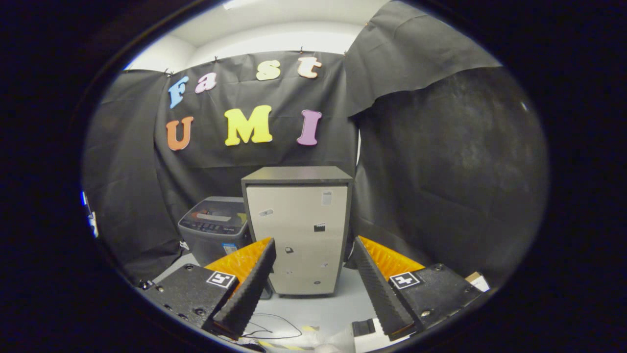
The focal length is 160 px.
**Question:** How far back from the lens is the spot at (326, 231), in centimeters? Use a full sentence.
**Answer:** The spot at (326, 231) appears at a camera distance of 55.9 centimeters.

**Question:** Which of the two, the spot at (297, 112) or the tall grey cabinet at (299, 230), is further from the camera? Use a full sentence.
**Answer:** Of the spot at (297, 112) and the tall grey cabinet at (299, 230), the camera is farther from the spot at (297, 112).

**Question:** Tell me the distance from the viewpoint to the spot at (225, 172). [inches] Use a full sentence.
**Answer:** The spot at (225, 172) appears at a camera distance of 41.2 inches.

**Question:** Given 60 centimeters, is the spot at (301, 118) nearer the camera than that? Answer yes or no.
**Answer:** No

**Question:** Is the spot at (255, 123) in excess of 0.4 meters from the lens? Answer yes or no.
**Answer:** Yes

